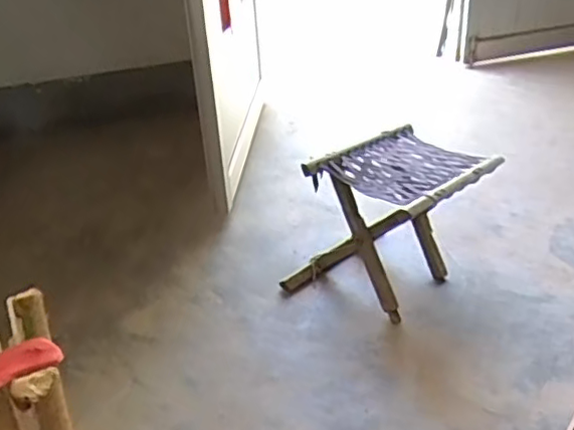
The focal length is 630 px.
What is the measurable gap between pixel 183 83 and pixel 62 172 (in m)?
0.44

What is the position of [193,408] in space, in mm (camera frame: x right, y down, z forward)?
(-154, 318, 1037)

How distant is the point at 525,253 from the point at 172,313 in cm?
77.2

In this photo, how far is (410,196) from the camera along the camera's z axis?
1.18m

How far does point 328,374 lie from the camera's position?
1.11m

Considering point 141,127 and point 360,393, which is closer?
point 360,393

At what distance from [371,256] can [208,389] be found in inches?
16.32

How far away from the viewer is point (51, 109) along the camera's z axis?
188.1 centimetres

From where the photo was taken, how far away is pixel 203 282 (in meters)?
1.35

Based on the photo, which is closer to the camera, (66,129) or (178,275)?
(178,275)

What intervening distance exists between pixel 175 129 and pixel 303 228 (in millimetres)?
565

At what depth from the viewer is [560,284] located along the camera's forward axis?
1.29 meters

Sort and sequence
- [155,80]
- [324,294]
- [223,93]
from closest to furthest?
[324,294]
[155,80]
[223,93]

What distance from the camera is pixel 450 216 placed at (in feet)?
5.13

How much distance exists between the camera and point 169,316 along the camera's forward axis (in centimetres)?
124.4

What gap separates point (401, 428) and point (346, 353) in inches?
7.61

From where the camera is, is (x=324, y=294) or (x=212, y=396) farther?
(x=324, y=294)

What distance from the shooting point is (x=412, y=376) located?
42.82 inches

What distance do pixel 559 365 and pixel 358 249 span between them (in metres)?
0.41

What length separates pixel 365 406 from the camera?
1.03 meters

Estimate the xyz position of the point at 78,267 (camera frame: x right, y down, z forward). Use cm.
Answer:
(-48.4, 12.3, 145.5)

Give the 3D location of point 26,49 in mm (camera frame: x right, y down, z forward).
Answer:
(-799, -507, 1916)

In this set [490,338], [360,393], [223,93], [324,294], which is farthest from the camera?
[223,93]
